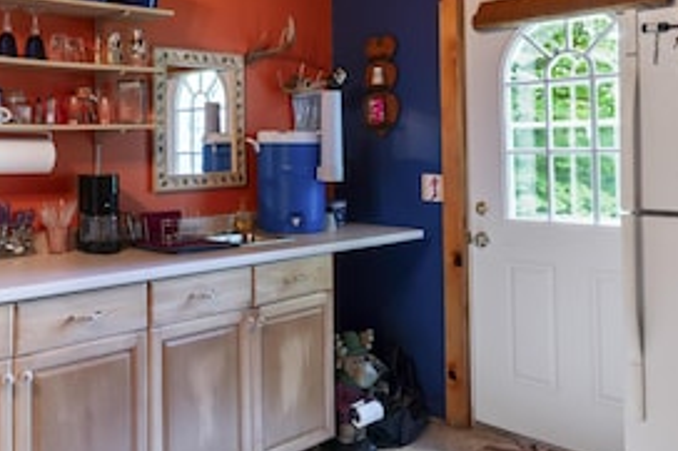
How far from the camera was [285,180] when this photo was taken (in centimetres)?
304

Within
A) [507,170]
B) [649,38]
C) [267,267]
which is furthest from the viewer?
[507,170]

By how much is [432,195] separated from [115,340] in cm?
179

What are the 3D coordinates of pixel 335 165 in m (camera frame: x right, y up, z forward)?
(-0.04, 0.28, 3.14)

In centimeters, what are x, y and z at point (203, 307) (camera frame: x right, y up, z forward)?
(-49, -29, 241)

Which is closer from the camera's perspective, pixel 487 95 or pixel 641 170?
pixel 641 170

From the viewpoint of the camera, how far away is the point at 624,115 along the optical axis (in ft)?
6.71

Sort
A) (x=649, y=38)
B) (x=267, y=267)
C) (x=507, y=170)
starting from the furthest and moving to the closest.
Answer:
(x=507, y=170) → (x=267, y=267) → (x=649, y=38)

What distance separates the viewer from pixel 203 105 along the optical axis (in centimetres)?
312

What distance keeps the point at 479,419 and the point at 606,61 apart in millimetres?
1699

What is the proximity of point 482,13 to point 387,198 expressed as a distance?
3.28 feet

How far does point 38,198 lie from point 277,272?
3.23 ft

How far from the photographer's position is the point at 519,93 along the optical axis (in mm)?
3193

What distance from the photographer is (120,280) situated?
2.10m

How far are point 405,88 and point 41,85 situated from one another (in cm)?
176

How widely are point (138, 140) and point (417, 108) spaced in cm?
138

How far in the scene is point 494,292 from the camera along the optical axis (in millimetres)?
3345

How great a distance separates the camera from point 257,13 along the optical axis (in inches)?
131

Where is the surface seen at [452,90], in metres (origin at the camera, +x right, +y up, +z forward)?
(0.50, 0.64, 3.30)

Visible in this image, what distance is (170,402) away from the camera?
7.67 ft

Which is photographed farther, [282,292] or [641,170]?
[282,292]

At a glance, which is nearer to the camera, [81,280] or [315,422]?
[81,280]

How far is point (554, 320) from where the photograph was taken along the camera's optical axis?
3.20 meters
